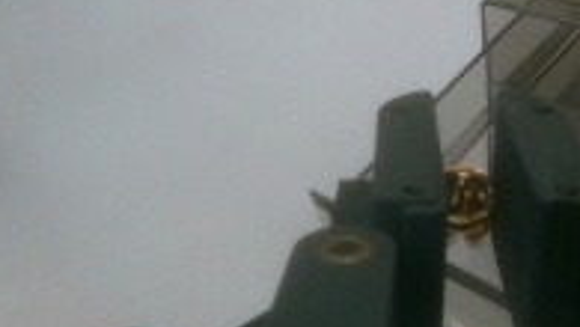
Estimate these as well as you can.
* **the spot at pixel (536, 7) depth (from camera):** 17.5 centimeters.
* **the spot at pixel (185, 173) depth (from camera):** 32.3 centimeters.
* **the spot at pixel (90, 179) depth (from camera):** 33.7 centimeters.
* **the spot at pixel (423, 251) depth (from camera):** 7.7 centimeters.
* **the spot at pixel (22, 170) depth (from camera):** 35.5 centimeters.
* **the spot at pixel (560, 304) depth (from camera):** 7.5 centimeters.
